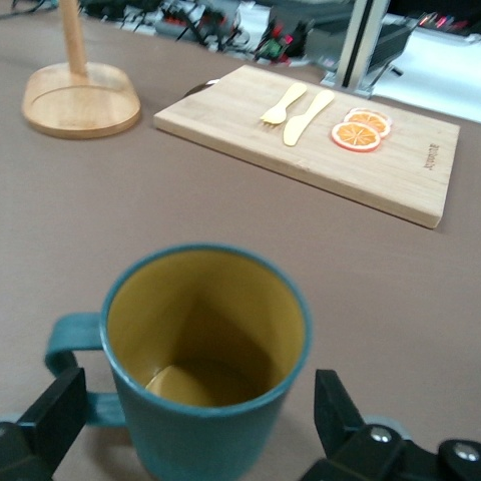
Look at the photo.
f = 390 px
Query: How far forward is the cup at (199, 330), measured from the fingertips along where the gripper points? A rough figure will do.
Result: ~5cm
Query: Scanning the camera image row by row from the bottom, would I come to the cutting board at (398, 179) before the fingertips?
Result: no
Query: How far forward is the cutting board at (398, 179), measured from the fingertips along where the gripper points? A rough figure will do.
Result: ~24cm
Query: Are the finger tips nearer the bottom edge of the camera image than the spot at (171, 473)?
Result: no
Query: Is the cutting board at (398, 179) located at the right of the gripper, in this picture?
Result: yes
